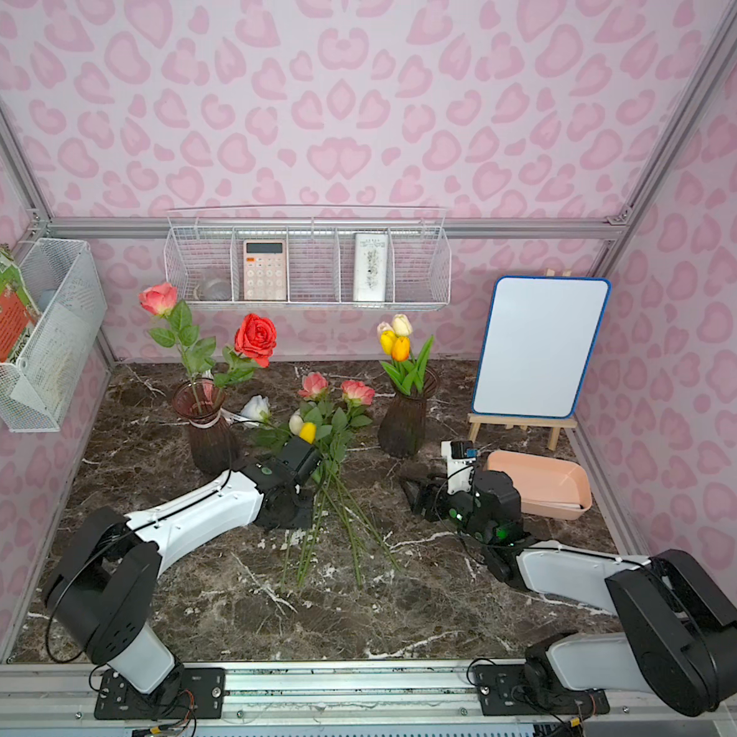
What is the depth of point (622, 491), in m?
1.024
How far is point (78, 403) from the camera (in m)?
1.154
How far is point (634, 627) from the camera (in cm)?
45.8
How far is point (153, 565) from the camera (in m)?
0.445
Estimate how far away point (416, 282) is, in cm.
103.3
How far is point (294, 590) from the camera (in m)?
0.855
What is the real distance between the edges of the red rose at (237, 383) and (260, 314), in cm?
15.9
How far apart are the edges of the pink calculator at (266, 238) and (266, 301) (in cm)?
12.7
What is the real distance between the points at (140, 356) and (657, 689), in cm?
120.9
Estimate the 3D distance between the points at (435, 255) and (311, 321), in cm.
34.2
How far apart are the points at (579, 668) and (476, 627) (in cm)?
23.2
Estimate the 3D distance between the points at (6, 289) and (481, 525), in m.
0.863
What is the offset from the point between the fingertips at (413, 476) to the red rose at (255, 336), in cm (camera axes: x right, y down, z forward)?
-28.7, -24.9, -16.1
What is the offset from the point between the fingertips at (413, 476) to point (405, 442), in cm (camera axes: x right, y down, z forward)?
0.3, -5.7, 9.7
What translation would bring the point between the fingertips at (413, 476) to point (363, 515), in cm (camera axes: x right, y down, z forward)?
-9.2, 8.7, 4.9
